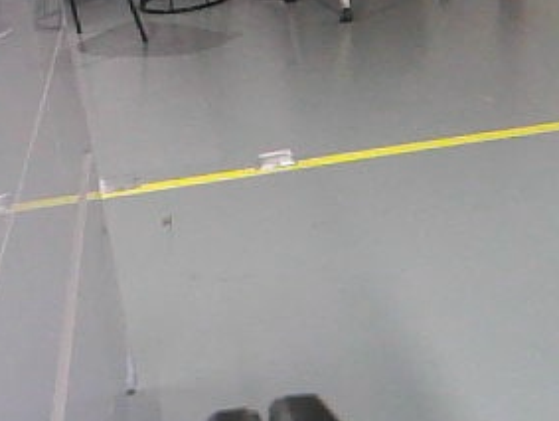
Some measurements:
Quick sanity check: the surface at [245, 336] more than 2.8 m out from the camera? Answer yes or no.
No.
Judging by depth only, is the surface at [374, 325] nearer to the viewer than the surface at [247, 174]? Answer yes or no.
Yes.
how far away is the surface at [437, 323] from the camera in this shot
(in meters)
1.85
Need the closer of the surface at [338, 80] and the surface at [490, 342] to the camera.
surface at [490, 342]
